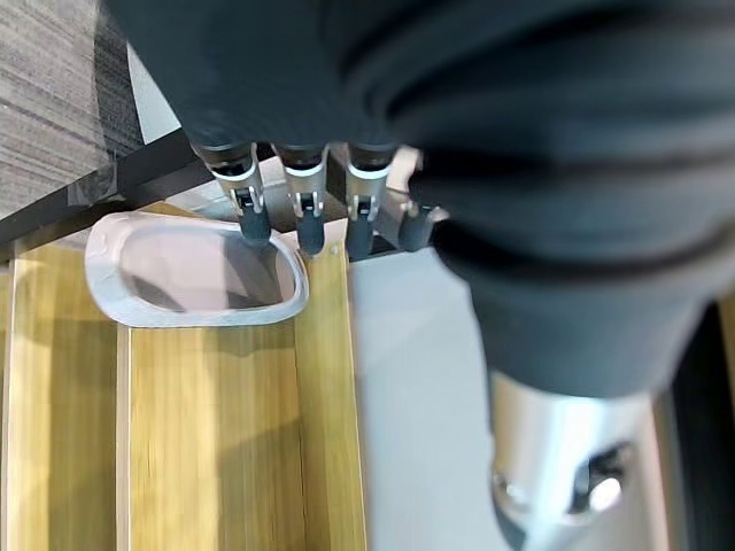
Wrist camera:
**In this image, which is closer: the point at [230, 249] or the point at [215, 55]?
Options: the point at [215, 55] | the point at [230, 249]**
the point at [215, 55]

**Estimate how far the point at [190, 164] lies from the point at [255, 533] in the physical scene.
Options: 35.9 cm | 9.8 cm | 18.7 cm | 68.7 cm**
35.9 cm

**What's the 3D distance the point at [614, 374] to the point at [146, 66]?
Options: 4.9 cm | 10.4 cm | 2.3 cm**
10.4 cm

